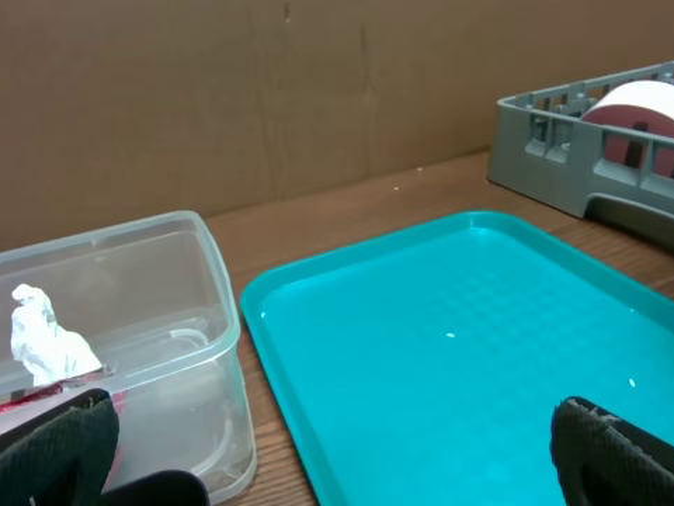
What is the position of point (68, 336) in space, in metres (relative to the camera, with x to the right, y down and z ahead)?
(-0.177, 0.055, 0.298)

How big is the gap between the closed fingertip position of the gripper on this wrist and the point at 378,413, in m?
0.219

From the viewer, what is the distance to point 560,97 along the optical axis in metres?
0.634

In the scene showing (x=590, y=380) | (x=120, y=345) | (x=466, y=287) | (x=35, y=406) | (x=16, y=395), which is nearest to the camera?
(x=35, y=406)

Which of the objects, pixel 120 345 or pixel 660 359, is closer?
pixel 660 359

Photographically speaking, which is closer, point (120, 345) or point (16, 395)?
point (16, 395)

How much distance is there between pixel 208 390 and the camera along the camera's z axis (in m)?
0.224

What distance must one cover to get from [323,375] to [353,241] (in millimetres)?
209

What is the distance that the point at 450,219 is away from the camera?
494 millimetres

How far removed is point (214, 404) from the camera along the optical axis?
9.06 inches

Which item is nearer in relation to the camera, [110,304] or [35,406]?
[35,406]

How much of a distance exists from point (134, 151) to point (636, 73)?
705 millimetres

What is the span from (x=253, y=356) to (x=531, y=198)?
400mm

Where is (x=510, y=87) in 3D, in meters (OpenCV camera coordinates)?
(0.263, -0.251, 0.690)

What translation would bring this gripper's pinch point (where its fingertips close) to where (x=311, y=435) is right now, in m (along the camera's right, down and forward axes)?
(-0.016, 0.081, 0.193)

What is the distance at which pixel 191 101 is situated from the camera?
53.9cm

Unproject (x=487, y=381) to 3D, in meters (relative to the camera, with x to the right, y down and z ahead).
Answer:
(0.104, 0.088, 0.313)

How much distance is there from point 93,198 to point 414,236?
38.7 cm

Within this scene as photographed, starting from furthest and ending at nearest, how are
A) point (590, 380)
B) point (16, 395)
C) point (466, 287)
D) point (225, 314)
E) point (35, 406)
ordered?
point (466, 287)
point (590, 380)
point (16, 395)
point (225, 314)
point (35, 406)

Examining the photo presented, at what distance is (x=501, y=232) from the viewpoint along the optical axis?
0.485 m

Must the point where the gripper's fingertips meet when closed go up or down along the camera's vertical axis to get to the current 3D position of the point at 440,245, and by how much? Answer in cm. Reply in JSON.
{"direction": "up", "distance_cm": 4.2}

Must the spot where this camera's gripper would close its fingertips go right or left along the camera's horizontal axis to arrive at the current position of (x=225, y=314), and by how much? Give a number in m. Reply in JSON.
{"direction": "left", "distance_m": 0.059}

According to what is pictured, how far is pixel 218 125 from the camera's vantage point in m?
0.562

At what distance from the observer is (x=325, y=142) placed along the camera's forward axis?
2.037ft

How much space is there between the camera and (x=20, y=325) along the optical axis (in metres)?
0.275

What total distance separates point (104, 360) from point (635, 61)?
0.887 m

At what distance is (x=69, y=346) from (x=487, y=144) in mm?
638
